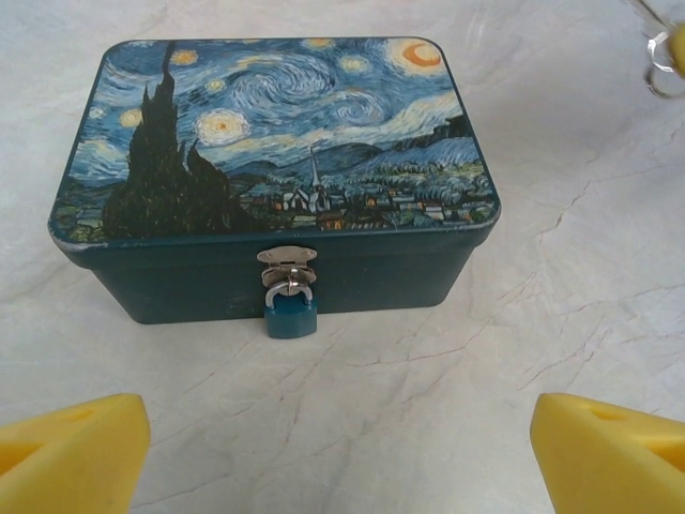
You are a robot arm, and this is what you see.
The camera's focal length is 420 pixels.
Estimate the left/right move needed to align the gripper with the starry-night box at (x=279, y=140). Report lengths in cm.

Left: 2.5 centimeters.

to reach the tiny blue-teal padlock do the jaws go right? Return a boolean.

False

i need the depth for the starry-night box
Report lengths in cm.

Roughly 18.0 centimeters.

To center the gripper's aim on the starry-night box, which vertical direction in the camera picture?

Up.

